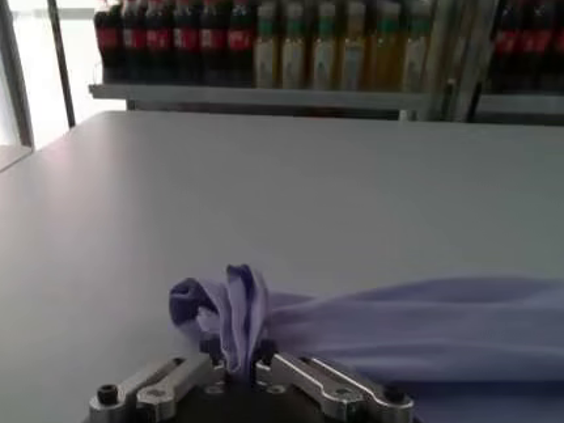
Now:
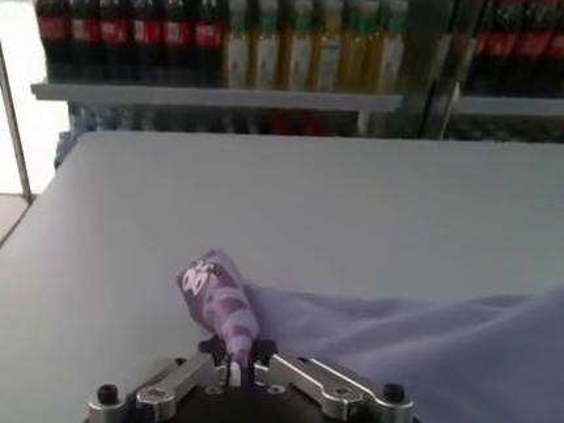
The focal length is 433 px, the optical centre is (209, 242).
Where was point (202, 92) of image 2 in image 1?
[232, 91]
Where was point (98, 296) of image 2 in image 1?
[51, 202]
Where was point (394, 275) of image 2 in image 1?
[278, 204]
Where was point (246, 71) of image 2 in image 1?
[274, 72]
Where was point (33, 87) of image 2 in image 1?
[90, 87]
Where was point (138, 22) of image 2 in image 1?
[176, 30]
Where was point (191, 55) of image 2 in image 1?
[224, 58]
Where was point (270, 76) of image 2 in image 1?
[296, 77]
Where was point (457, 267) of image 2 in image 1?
[336, 202]
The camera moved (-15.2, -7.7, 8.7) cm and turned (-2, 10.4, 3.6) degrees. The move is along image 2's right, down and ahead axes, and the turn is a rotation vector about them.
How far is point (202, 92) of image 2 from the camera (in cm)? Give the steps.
Same point in image 1: (232, 91)
Lens distortion: small
Without the rotation = (232, 91) rotated by (2, -10.4, -3.6) degrees = (143, 74)
Parallax in x = 143 − 202 = -59 px
Pixels from centre = 143 − 209 = -66 px
Depth = (focal length × move right − pixels from centre × move ahead) ÷ parallax = (433 × (-15.2) − (-66) × 8.7) ÷ (-59) = (-6581.6 − (-574.2)) ÷ (-59) = -6007.4 ÷ (-59) = 101.8 cm
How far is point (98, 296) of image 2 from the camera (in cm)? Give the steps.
Same point in image 1: (51, 202)
Lens distortion: small
Without the rotation = (51, 202) rotated by (2, -10.4, -3.6) degrees = (-49, 196)
Parallax in x = -49 − 98 = -147 px
Pixels from centre = -49 − 209 = -258 px
Depth = (focal length × move right − pixels from centre × move ahead) ÷ parallax = (433 × (-15.2) − (-258) × 8.7) ÷ (-147) = (-6581.6 − (-2244.6)) ÷ (-147) = -4337 ÷ (-147) = 29.5 cm
